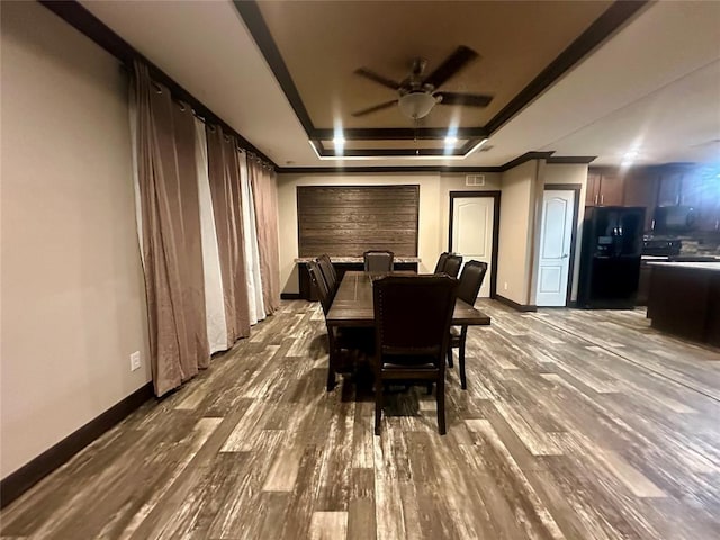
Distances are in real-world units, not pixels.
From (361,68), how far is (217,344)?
2.98m

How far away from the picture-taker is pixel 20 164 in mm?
1545

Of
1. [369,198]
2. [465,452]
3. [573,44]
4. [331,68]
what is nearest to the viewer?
[465,452]

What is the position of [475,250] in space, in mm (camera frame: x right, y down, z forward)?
(2251, -384, 6250)

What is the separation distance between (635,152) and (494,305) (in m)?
3.13

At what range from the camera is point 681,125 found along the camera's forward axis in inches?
145

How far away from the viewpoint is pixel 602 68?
2.31 m

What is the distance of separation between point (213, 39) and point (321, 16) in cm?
69

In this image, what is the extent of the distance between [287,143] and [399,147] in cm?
180

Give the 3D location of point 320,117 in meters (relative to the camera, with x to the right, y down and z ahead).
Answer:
(-0.48, -1.85, 3.88)

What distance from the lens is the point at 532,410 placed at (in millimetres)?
2367

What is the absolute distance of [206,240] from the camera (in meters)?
3.18

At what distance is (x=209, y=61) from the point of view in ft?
7.38

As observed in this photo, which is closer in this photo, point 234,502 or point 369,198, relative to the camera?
point 234,502

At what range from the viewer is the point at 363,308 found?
234 cm

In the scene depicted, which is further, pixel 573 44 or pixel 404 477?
pixel 573 44

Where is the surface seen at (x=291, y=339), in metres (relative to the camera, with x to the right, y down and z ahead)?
(-0.83, 0.85, 3.92)

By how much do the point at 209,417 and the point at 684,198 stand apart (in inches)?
317

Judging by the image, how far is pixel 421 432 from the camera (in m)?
2.09

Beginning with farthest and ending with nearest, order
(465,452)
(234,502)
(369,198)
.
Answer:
(369,198) > (465,452) > (234,502)

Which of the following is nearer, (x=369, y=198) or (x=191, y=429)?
(x=191, y=429)

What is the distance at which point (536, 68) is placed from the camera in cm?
263

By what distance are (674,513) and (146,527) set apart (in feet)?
7.87
